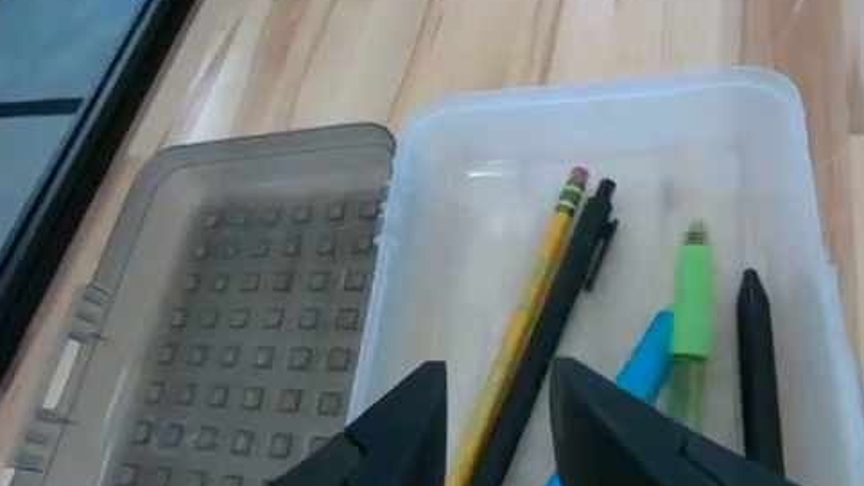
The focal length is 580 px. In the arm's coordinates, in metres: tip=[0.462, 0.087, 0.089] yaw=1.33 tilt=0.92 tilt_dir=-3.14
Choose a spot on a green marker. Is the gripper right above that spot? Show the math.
Green marker: pixel (694, 300)
Spot straight below the gripper: (565, 484)
Gap right in the image ~ 0.048 m
Gap up in the image ~ 0.050 m
Image right, in the arm's axes = (cos(yaw), sin(yaw)) = (cos(1.33), sin(1.33)) = (0.238, 0.971)
Image up, in the arm's axes = (-sin(yaw), cos(yaw)) = (-0.971, 0.238)
Move = gap right * image right + gap up * image up = 0.048 * (0.238, 0.971) + 0.050 * (-0.971, 0.238) = (-0.037, 0.059) m
Goal = tip + move = (0.462, 0.087) + (-0.037, 0.059) = (0.425, 0.146) m
Length of the move = sqrt((-0.037)**2 + 0.059**2) = 0.070 m
Lined up (within 0.02 m)? 0.070 >= 0.02, so no
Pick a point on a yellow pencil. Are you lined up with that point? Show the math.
Yellow pencil: pixel (526, 309)
Spot straight below the gripper: (565, 484)
Gap right in the image ~ -0.005 m
Gap up in the image ~ 0.055 m
Image right, in the arm's axes = (cos(yaw), sin(yaw)) = (cos(1.33), sin(1.33)) = (0.238, 0.971)
Image up, in the arm's axes = (-sin(yaw), cos(yaw)) = (-0.971, 0.238)
Move = gap right * image right + gap up * image up = -0.005 * (0.238, 0.971) + 0.055 * (-0.971, 0.238) = (-0.055, 0.008) m
Goal = tip + move = (0.462, 0.087) + (-0.055, 0.008) = (0.407, 0.095) m
Length of the move = sqrt((-0.055)**2 + 0.008**2) = 0.056 m
Lined up (within 0.02 m)? 0.056 >= 0.02, so no
